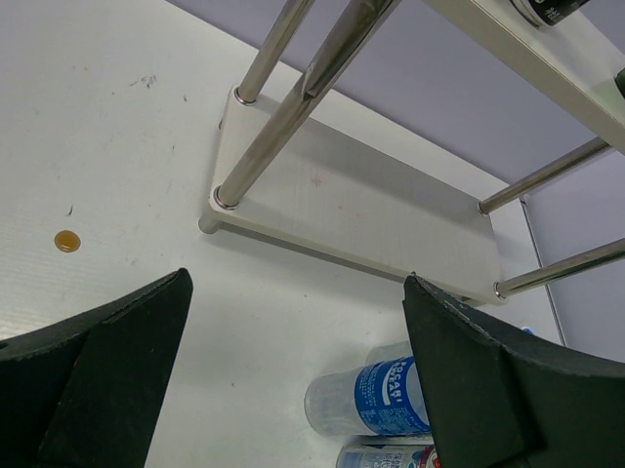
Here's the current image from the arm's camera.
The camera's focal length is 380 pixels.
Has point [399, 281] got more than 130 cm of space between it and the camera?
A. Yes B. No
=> B
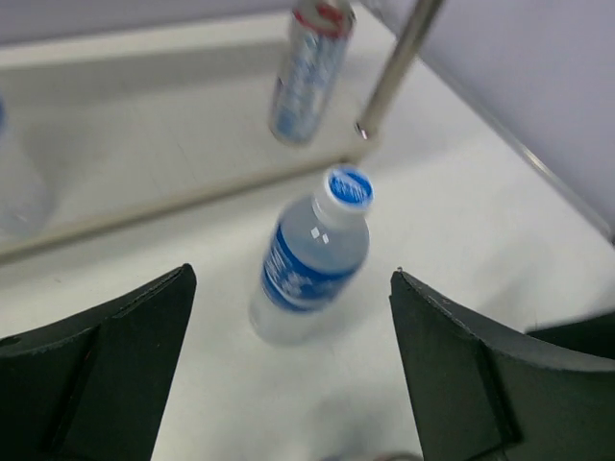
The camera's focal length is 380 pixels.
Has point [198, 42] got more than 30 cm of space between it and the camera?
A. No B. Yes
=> B
